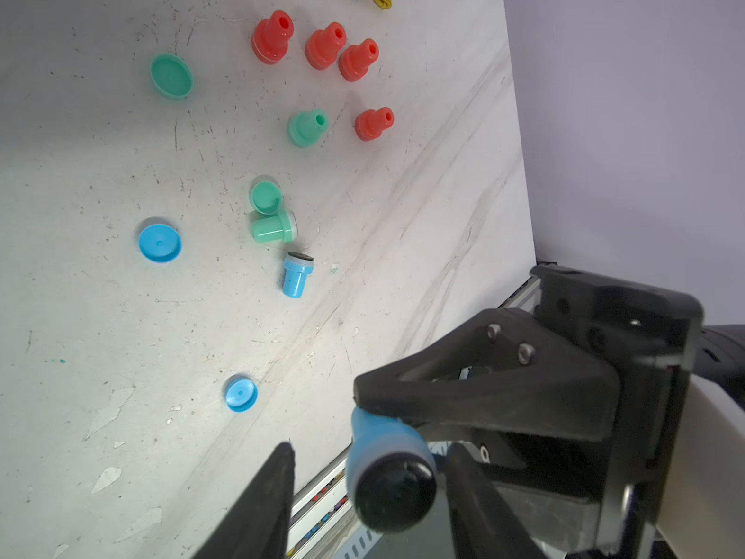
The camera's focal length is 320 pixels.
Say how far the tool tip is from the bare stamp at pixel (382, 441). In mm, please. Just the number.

7

